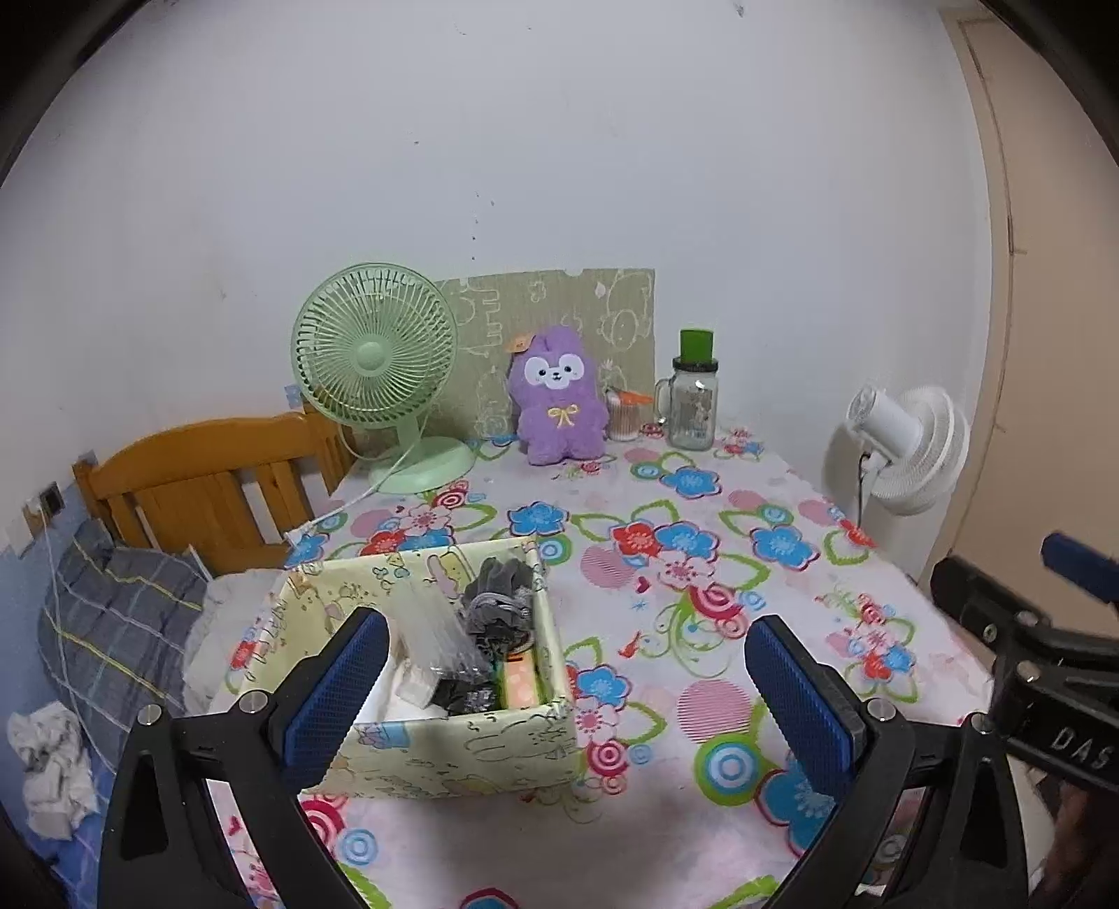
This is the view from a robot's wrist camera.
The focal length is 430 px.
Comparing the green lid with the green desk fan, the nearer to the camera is the green desk fan.
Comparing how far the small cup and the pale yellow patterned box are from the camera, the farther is the small cup.
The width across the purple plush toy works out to 5.2 inches.
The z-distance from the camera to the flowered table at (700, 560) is 16.9 inches.
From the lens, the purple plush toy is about 24.7 inches away.
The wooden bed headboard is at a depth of 26.8 inches.
